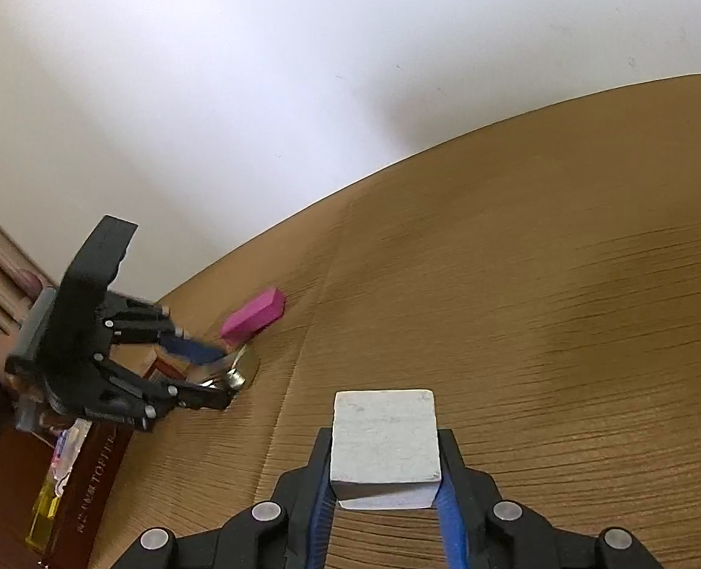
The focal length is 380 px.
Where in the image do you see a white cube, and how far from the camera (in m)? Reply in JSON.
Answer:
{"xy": [385, 435], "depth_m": 0.099}

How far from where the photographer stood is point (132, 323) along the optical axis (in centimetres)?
30.8

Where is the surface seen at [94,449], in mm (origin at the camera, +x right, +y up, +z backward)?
(-312, -179, -342)

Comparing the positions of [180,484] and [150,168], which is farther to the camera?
[150,168]

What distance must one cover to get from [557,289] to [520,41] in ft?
1.012

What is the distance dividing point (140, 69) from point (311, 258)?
1.339ft

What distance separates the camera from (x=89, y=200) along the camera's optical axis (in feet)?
2.145

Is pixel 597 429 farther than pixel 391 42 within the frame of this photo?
No

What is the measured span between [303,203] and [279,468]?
1.375 ft

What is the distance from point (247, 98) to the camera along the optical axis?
1.471 ft

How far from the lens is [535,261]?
0.200 m

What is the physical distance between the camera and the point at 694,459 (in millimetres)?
81

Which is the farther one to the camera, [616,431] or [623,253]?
[623,253]

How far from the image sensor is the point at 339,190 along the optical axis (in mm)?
482

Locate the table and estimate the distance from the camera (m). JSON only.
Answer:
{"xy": [661, 306], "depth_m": 0.130}

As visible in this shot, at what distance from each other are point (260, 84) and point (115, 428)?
18.27 inches

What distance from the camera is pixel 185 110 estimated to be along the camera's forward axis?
47.6 cm

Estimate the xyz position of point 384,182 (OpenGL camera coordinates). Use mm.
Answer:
(36, 115, -412)

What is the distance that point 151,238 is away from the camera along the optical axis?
69.7cm
